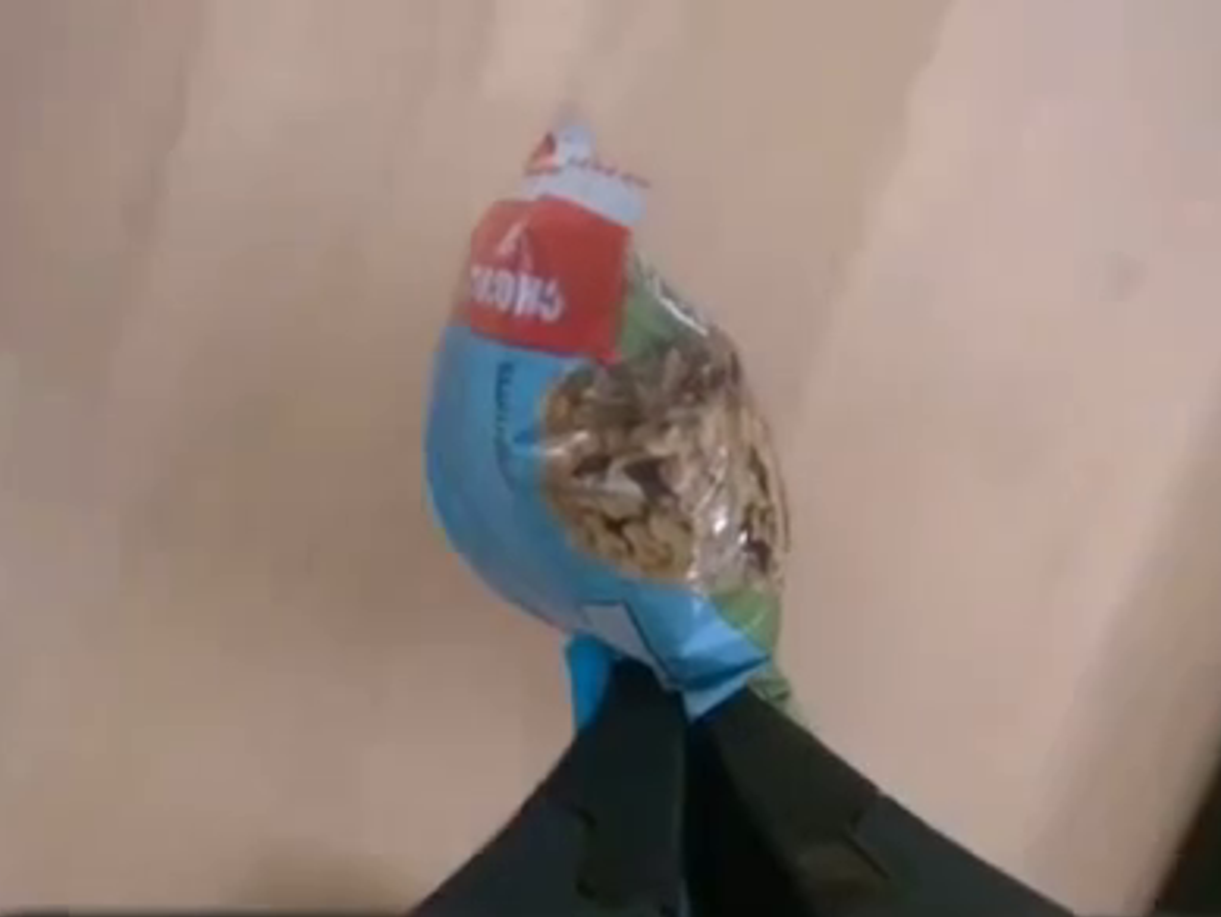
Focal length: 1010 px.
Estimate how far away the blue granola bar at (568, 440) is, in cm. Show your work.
Actual size ~ 3.2 cm
Edge pixels: (427, 476), (753, 395)
Apparent size = sqrt((753 - 427)**2 + (476 - 395)**2) = 336 px
Depth = focal length * actual size / apparent size = 1010 * 3.2 / 336 = 9.6 cm
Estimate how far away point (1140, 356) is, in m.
0.16
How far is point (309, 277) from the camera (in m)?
0.13
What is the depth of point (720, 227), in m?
0.14
